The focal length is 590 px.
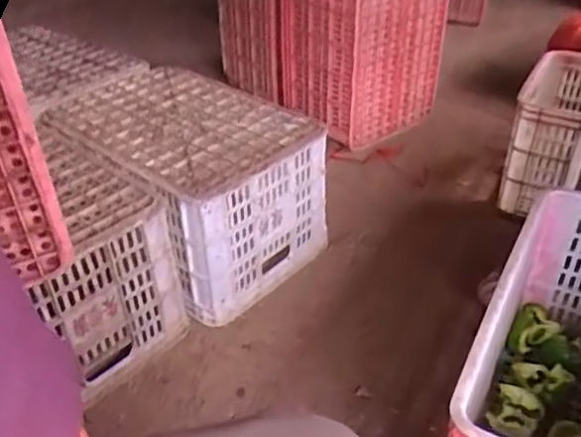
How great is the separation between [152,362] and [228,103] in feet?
1.844

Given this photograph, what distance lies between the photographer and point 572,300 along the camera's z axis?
3.283 feet

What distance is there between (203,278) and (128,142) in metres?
0.297

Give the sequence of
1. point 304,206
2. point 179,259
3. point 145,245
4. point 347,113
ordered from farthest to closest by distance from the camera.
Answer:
point 347,113, point 304,206, point 179,259, point 145,245

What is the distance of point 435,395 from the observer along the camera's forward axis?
1.103 metres

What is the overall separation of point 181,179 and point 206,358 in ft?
1.070

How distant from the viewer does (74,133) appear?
3.684ft

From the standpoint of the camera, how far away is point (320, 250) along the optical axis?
1.263 m

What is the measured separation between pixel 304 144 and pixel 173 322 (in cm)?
40.6

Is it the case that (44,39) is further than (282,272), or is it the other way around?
(44,39)

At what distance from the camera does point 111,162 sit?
1.054m

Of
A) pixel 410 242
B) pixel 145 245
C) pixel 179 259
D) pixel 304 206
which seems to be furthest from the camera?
pixel 410 242

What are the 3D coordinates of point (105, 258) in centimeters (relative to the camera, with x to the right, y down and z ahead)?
(-28.1, 6.1, 89.0)

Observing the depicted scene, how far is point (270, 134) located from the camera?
1121 millimetres

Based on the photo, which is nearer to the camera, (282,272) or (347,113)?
(282,272)

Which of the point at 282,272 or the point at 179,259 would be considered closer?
the point at 179,259

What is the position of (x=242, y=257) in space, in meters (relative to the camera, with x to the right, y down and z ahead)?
(-0.089, 0.072, 1.078)

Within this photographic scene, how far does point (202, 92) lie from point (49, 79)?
41.3 centimetres

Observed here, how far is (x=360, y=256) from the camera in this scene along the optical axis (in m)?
1.374

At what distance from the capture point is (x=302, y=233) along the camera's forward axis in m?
1.196

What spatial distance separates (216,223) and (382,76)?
2.241ft

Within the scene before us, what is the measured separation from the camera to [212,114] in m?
1.171

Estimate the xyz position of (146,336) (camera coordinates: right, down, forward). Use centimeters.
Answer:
(-25.0, 20.4, 101.5)
